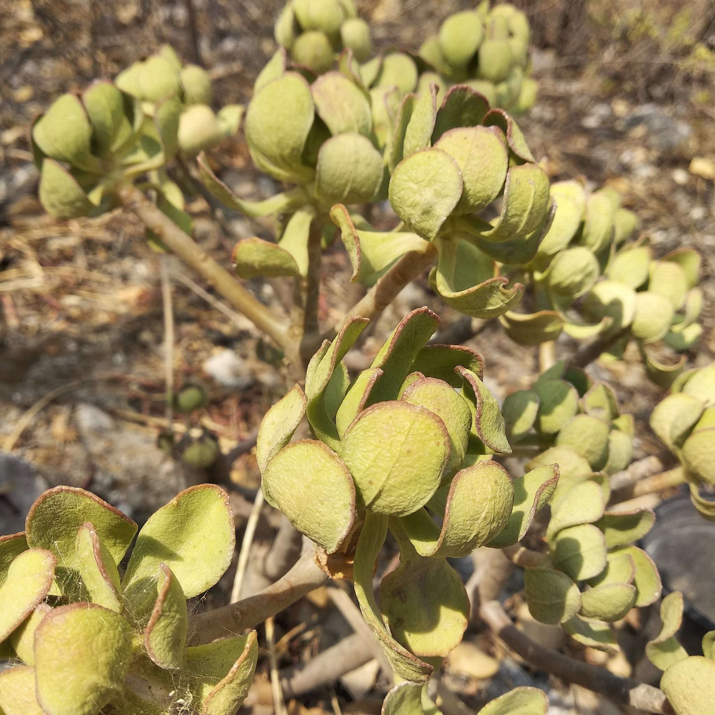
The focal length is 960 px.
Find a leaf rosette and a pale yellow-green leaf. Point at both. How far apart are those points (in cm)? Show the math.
Leaf rosette: at (399, 476), depth ≈ 35.5 cm
Pale yellow-green leaf: at (370, 605), depth ≈ 38.8 cm
Difference in the image plane ≈ 5.7 cm
Depth difference = 38.8 - 35.5 = 3.3 cm
Total distance = √(difference in the image plane² + depth difference²) = √(5.7² + 3.3²) = 6.6 cm
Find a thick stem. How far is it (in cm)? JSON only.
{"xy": [204, 266], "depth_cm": 55.8}
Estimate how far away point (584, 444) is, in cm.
49.8
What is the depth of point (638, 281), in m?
0.583
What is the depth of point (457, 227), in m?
0.449
